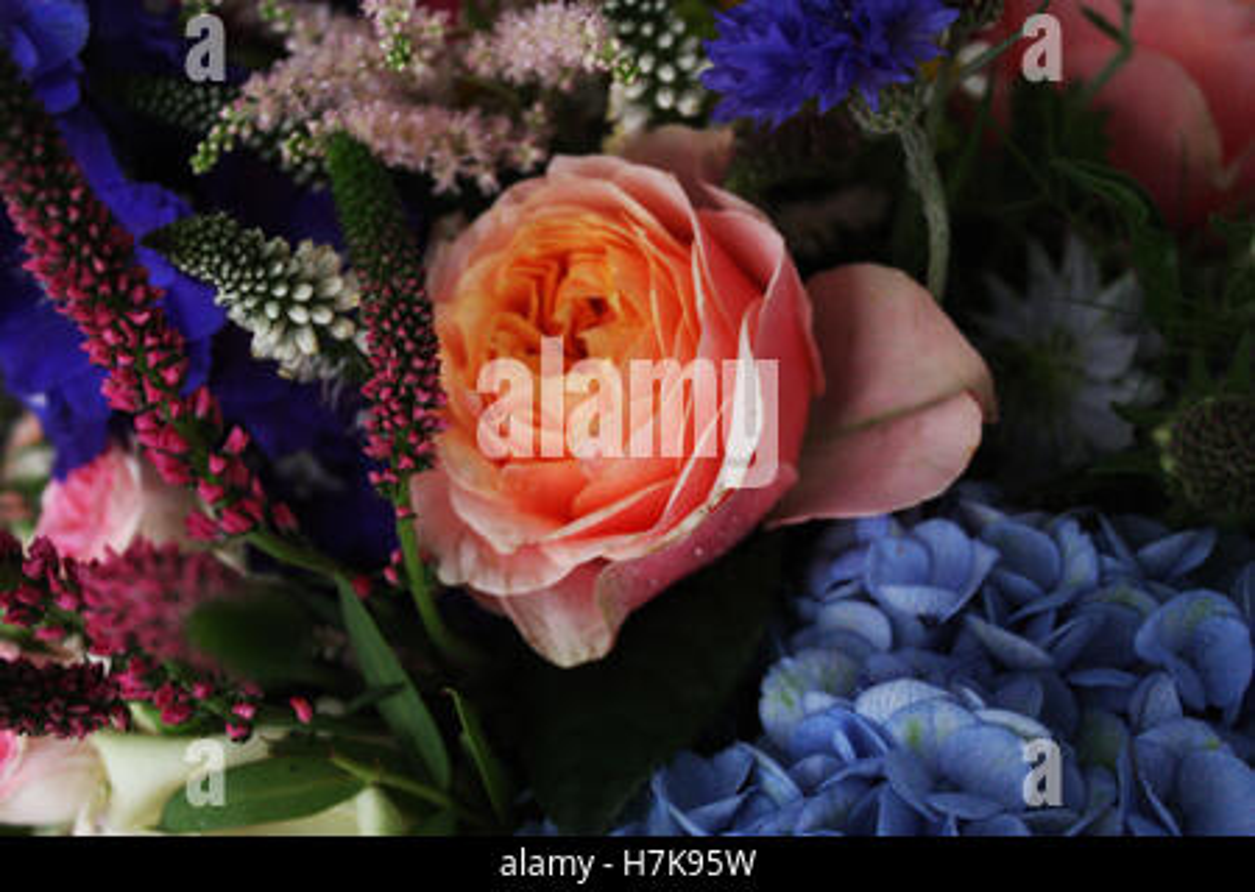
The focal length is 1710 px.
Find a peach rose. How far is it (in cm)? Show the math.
Pixel: (681, 310)
Edge pixels: (442, 439), (955, 333)
Apparent span = √((955 − 442)² + (439 − 333)²) = 524 px
Physical span ≈ 9.3 cm
Depth = focal length × physical span / apparent span = 1710 × 9.3 / 524 = 30.3 cm
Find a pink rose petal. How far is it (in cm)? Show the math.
Pixel: (885, 400)
Edge pixels: (868, 514), (904, 277)
Apparent span = √((904 − 868)² + (514 − 277)²) = 240 px
Physical span ≈ 4.4 cm
Depth = focal length × physical span / apparent span = 1710 × 4.4 / 240 = 31.4 cm
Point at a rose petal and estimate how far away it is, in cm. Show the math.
Pixel: (628, 583)
Edge pixels: (528, 642), (793, 478)
Apparent span = √((793 − 528)² + (642 − 478)²) = 312 px
Physical span ≈ 5.5 cm
Depth = focal length × physical span / apparent span = 1710 × 5.5 / 312 = 30.1 cm
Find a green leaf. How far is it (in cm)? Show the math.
Pixel: (645, 689)
Edge pixels: (539, 801), (779, 539)
Apparent span = √((779 − 539)² + (801 − 539)²) = 355 px
Physical span ≈ 6.4 cm
Depth = focal length × physical span / apparent span = 1710 × 6.4 / 355 = 30.8 cm
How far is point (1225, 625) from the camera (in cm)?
28.6
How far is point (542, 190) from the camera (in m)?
0.308
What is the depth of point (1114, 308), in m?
0.338
